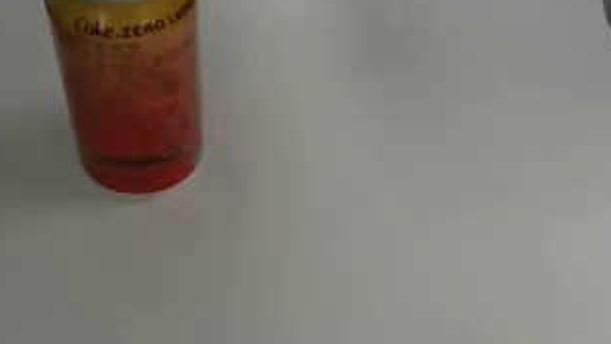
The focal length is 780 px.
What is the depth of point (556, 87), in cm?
48.0
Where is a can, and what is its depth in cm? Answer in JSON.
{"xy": [122, 22], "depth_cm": 31.5}
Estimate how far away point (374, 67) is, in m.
0.479
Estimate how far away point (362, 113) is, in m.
0.454
